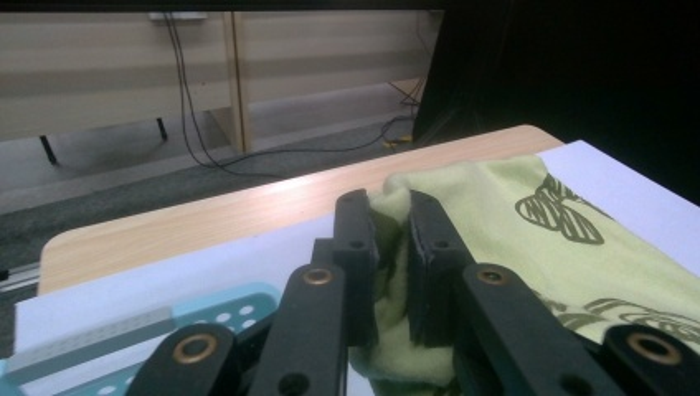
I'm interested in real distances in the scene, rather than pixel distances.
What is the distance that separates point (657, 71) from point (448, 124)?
2.449 ft

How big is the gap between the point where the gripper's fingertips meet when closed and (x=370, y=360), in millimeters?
42

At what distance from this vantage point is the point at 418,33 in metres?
1.67

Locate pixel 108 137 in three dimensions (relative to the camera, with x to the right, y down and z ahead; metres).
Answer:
(-1.048, -0.258, 1.536)

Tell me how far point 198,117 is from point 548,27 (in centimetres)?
151.5

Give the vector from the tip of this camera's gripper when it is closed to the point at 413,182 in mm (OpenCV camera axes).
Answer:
(12, -12, 7)

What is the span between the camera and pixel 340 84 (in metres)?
1.63

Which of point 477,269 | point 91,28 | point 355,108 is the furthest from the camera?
point 355,108

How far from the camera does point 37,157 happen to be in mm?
1391

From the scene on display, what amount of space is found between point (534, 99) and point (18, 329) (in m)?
1.44

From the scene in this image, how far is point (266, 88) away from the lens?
145.4cm

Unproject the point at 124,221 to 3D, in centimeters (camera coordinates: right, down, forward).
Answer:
(-25.5, 2.8, 40.1)

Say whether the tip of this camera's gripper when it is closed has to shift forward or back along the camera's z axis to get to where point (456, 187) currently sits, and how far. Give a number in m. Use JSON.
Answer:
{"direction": "forward", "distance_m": 0.020}

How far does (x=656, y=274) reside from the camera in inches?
4.37

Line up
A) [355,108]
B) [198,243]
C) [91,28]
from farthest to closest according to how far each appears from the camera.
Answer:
[355,108] → [91,28] → [198,243]

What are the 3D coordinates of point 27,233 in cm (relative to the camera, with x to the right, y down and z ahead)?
(-102.7, 11.5, 112.9)

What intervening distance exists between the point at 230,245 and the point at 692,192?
1064 mm

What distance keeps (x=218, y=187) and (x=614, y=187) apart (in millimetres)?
1268

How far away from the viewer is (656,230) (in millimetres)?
469

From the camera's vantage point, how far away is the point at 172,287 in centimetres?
32.0

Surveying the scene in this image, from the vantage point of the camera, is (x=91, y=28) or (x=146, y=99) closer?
(x=91, y=28)

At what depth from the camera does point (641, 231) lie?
46.3cm

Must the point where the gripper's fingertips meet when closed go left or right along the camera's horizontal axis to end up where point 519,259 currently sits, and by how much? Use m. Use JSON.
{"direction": "right", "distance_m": 0.044}

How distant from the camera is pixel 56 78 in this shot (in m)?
1.05

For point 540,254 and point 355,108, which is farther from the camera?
point 355,108

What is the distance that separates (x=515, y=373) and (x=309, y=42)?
5.008ft

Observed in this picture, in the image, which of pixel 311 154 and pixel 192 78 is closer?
pixel 192 78
